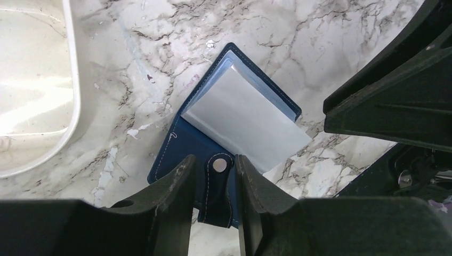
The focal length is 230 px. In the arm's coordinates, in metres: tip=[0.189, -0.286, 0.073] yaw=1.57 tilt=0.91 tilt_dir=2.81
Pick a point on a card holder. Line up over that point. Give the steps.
Card holder: at (185, 142)
Where the gripper would land: (215, 159)
Offset right in the image ~ -0.010 m
Offset up in the image ~ 0.008 m
Image right, in the arm's axes = (cos(yaw), sin(yaw)) = (cos(1.57), sin(1.57)) = (0.001, 1.000)
Image up, in the arm's axes = (-sin(yaw), cos(yaw)) = (-1.000, 0.001)
Move = offset right * image right + offset up * image up = -0.010 * (0.001, 1.000) + 0.008 * (-1.000, 0.001) = (-0.008, -0.010) m
Goal = tip + move = (0.189, -0.286) + (-0.008, -0.010) = (0.181, -0.296) m
Length of the move = sqrt((-0.008)**2 + (-0.010)**2) = 0.013 m
Lined up before the move (within 0.02 m)? 0.013 < 0.02, so yes
